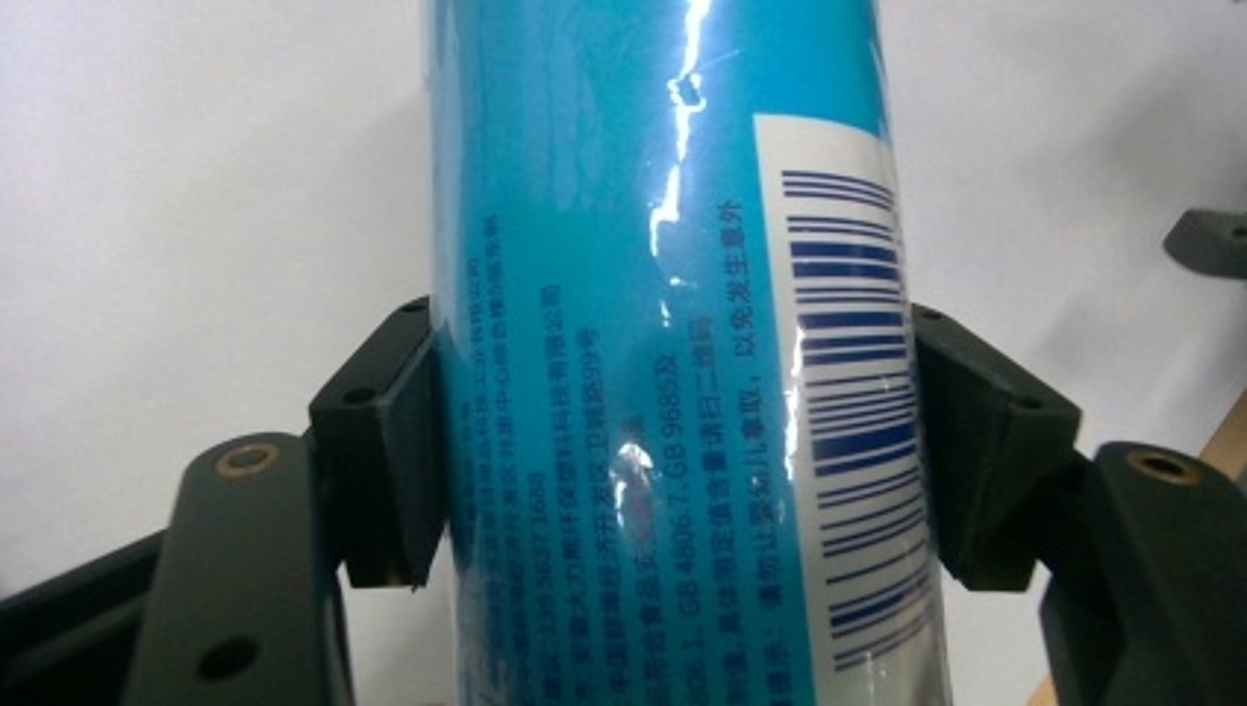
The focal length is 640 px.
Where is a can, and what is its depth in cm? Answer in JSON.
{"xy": [663, 354], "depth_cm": 6.7}
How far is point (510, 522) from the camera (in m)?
0.071
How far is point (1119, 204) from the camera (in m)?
0.227
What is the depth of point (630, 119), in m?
0.070
